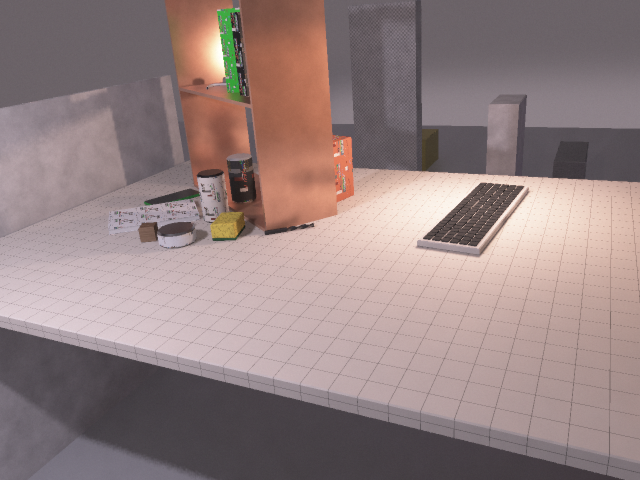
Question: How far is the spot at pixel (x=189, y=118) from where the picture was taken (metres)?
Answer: about 1.66m

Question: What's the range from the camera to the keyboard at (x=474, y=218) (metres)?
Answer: about 1.27m

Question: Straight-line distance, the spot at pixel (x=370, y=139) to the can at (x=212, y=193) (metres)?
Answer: about 1.98m

